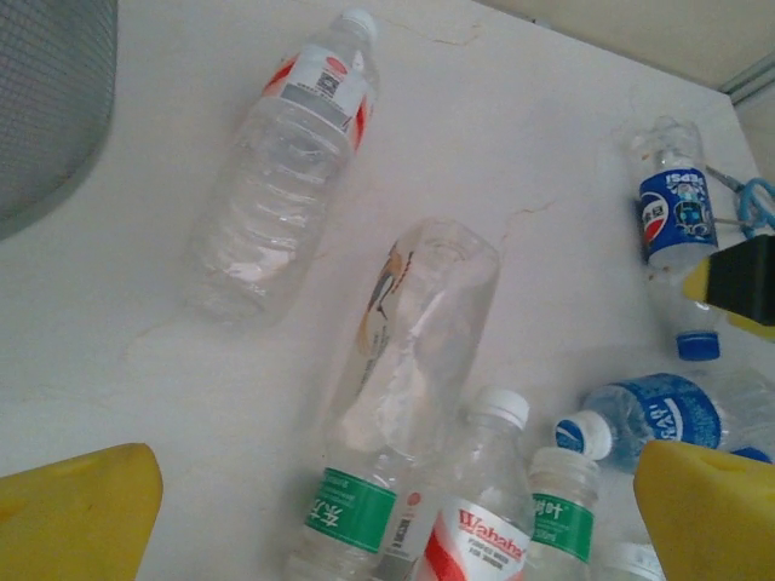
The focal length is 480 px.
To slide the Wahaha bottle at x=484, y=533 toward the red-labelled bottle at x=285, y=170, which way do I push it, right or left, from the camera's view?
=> left
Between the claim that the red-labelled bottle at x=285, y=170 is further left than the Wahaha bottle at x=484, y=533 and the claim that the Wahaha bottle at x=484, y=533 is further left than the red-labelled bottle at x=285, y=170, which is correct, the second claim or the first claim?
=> the first claim
